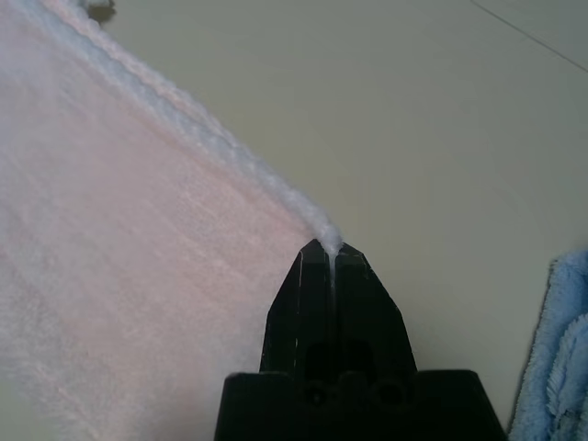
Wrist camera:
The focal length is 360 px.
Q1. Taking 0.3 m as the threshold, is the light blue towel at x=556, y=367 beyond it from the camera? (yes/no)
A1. No.

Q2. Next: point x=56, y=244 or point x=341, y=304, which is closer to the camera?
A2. Point x=341, y=304.

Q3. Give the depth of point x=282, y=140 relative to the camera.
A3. 0.199 m.

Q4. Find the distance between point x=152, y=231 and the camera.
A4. 0.148 m.

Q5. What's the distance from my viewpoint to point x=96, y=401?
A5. 0.121 m.

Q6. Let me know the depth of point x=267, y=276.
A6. 0.144 m.

